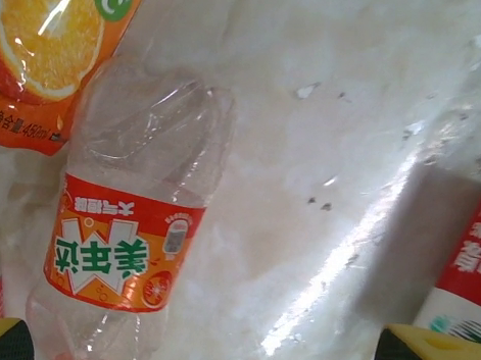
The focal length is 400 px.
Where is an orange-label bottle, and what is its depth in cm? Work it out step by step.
Location: (119, 243)
Endpoints: (53, 233), (180, 264)
Apparent span = √((180 − 53)² + (264 − 233)²) = 131 px
Actual span ≈ 4.7 cm
Distance from the camera = focal length × actual span / apparent span = 400 × 4.7 / 131 = 14.4 cm
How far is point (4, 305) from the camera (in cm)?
20.1
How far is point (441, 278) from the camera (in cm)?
17.4
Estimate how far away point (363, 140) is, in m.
0.187
